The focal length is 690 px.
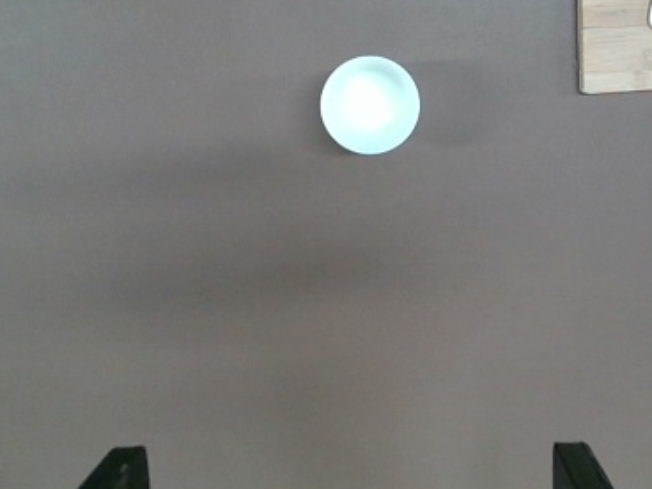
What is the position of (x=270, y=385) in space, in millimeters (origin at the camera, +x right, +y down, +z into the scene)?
(-53, 138, 696)

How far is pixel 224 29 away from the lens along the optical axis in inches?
23.75

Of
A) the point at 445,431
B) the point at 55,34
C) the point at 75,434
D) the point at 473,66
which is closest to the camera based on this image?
the point at 473,66

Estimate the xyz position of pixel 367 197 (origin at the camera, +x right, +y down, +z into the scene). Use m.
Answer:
(0.039, -0.044, 0.629)

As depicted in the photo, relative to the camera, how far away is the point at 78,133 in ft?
2.124

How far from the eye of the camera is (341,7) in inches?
23.03

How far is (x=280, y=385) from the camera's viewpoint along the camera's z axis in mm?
695

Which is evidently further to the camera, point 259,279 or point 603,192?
point 259,279

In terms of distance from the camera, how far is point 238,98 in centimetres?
61.9

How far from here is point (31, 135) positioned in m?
0.654

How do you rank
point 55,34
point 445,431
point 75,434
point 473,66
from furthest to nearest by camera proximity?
point 75,434
point 445,431
point 55,34
point 473,66

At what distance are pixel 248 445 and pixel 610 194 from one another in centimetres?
43.4

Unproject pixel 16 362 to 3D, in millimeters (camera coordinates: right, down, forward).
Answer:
(-307, 117, 725)

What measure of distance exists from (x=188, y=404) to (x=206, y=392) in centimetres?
2.4

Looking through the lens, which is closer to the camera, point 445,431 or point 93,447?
point 445,431

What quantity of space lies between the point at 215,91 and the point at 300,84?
7.7cm

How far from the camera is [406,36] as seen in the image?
1.917 feet

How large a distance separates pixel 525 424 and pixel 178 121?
1.452 feet

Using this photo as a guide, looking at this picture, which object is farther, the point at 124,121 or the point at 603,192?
the point at 124,121

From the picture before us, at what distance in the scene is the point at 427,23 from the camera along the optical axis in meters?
0.579

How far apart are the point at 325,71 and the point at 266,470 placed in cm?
40.7

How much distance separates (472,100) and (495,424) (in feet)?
1.052

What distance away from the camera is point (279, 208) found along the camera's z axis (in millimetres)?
643
